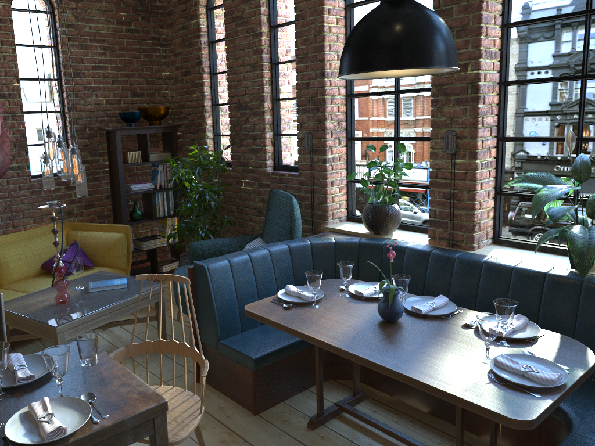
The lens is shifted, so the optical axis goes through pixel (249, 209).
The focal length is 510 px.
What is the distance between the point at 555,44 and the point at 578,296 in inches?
56.2

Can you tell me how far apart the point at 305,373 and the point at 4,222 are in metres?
3.20

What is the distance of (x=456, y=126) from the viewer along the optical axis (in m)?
3.15

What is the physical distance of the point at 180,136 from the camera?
562cm

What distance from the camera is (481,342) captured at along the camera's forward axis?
7.51ft

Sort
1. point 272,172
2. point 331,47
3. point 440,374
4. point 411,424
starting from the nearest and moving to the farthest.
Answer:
1. point 440,374
2. point 411,424
3. point 331,47
4. point 272,172

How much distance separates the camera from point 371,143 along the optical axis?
13.2 ft

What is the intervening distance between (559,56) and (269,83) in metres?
2.27

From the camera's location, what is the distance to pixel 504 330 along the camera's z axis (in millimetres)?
2259

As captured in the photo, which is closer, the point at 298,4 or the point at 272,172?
the point at 298,4

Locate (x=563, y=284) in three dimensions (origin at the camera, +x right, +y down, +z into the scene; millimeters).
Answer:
(1626, 387, 2641)

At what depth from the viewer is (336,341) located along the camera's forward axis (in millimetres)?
2376

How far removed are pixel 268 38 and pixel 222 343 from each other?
8.84ft

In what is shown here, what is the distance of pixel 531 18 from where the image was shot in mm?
3005

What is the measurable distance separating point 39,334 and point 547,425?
2.87m

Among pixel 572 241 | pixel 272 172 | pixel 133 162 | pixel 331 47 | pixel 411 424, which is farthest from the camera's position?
pixel 133 162

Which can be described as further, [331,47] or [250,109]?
[250,109]

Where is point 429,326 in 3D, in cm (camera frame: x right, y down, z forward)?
(88, 57, 249)

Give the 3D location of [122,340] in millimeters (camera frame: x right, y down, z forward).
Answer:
(-1010, 1042, 4095)

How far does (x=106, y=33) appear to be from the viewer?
5.18 m

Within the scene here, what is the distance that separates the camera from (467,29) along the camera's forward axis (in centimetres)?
301

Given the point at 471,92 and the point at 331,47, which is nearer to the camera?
the point at 471,92

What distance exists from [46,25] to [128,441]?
14.3ft
